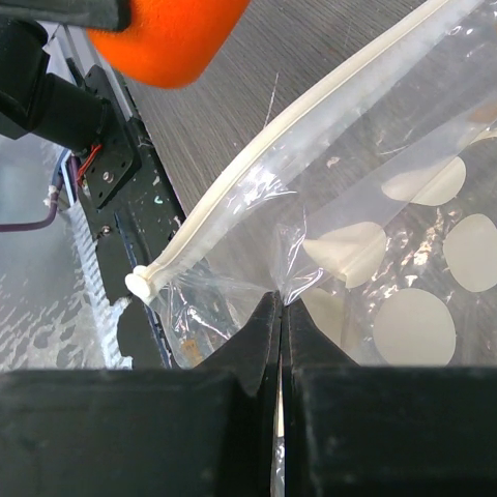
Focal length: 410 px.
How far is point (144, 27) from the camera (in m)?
0.143
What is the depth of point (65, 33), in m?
0.593
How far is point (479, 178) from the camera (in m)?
0.191
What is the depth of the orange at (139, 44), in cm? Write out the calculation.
Physical span ~ 4.8 cm
Edges: (94, 44), (222, 44)
Span in pixels = 222 - 94 = 128 px
Depth = focal length * physical span / span in pixels = 410 * 4.8 / 128 = 15.4 cm
